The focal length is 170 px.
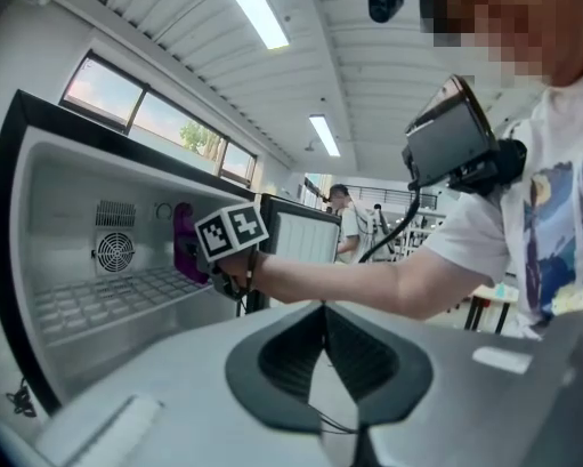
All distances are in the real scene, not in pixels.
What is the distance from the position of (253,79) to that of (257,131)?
139.9 centimetres

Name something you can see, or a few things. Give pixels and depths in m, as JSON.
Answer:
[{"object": "cloth", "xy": [181, 257], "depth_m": 0.330}]

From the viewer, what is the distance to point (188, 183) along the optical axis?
0.208m

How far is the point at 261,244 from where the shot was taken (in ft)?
1.186

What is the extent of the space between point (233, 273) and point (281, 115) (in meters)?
2.892

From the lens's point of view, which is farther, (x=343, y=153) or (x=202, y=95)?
(x=343, y=153)

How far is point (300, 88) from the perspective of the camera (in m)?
1.704

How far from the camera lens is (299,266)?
0.269m

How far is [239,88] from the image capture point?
1867 mm

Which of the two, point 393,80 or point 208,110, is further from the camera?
point 208,110

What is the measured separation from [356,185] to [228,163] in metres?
2.953

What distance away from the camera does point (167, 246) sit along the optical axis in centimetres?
38.1

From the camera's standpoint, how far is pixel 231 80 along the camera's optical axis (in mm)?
1712

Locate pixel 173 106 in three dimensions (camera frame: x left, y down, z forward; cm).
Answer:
(179.7, -177.8, 192.6)

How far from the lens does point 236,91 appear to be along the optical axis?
1.949 meters

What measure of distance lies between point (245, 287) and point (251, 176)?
3.719 m

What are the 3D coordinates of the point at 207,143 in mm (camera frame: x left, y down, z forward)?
(1516, -1528, 2666)
